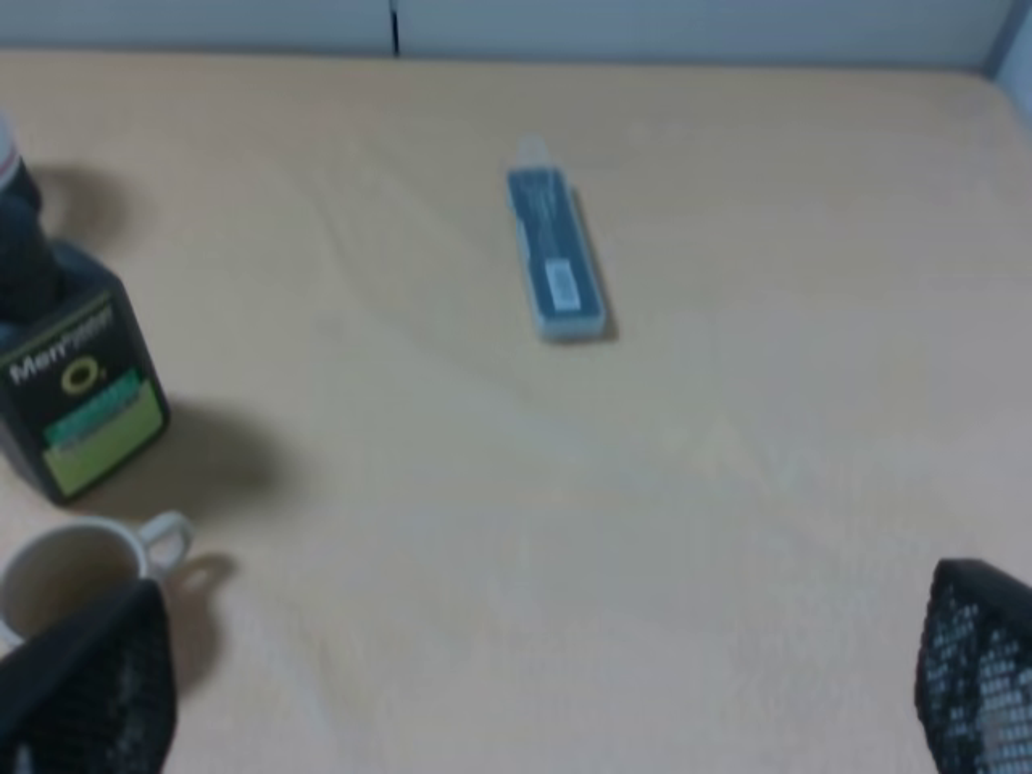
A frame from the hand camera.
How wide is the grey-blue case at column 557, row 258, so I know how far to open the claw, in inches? 1.4in.
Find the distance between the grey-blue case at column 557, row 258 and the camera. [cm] 51.4cm.
